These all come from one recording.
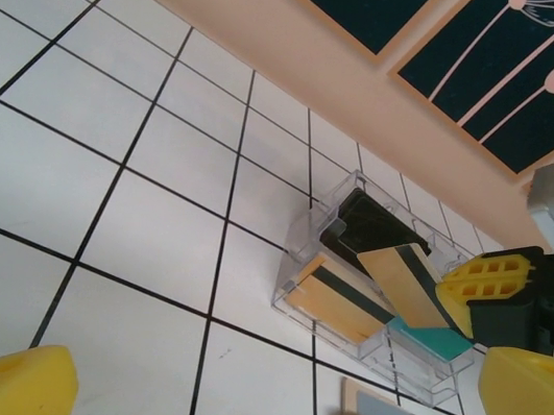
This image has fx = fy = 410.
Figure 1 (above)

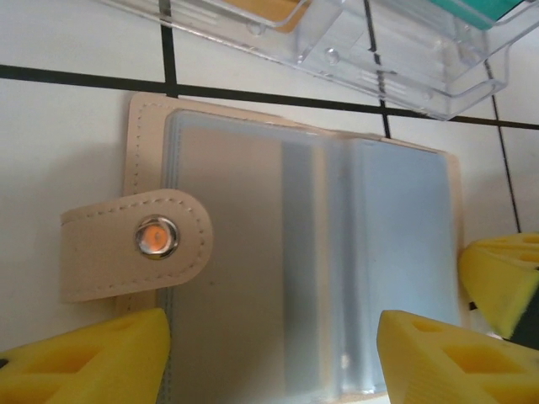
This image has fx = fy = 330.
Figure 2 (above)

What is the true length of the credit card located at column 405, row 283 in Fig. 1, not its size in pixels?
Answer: 7.2 centimeters
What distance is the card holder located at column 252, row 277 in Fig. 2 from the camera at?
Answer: 11.1 centimeters
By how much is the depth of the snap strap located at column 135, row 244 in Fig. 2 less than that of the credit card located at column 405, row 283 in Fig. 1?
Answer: 23.2 centimeters
